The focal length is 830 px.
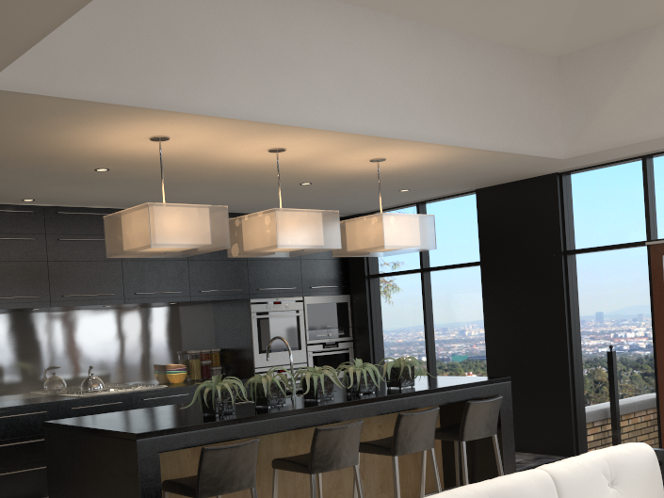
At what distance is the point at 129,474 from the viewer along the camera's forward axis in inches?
162

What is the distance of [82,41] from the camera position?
4.15 m

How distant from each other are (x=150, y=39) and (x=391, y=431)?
3.27 meters

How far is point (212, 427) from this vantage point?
14.4 ft

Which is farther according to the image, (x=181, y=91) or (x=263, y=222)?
(x=263, y=222)

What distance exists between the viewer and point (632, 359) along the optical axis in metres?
7.09

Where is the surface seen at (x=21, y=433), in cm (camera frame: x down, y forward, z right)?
(154, 672, -261)

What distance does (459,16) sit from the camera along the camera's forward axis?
19.6 feet

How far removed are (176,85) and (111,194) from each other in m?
2.60

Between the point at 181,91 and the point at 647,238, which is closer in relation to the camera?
the point at 181,91

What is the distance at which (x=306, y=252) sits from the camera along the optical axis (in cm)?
583

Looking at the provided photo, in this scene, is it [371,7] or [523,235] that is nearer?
[371,7]

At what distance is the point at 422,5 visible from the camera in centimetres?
570

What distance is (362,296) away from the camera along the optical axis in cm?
932

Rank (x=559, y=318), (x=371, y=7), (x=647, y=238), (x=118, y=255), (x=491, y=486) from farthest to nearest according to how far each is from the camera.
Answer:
(x=559, y=318), (x=647, y=238), (x=371, y=7), (x=118, y=255), (x=491, y=486)

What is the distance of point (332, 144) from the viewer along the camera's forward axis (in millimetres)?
5626

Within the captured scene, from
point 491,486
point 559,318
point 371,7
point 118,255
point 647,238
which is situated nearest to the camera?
point 491,486

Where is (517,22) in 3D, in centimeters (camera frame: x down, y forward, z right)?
(-161, 627, 132)

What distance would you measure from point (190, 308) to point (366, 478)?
3.56m

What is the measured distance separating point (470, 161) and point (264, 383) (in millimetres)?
2731

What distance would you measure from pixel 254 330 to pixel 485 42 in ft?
12.1

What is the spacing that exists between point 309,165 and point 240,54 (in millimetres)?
1587

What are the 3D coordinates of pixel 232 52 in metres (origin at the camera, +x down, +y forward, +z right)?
(-1.10, 4.77, -0.56)
